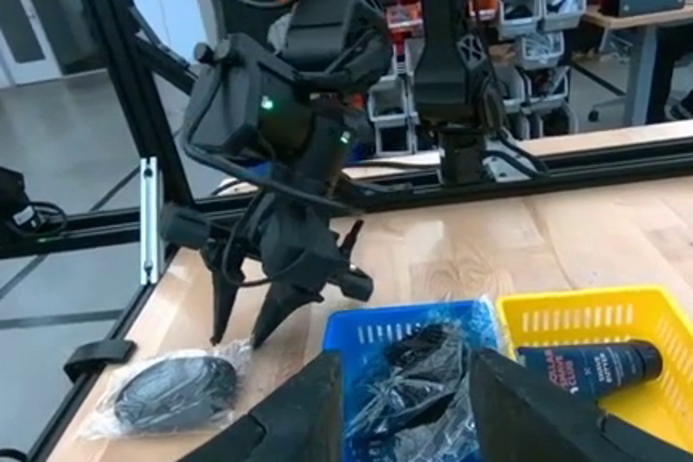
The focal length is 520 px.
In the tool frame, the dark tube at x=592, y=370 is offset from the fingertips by 13.9 cm to the right, 11.2 cm down and 18.8 cm forward.
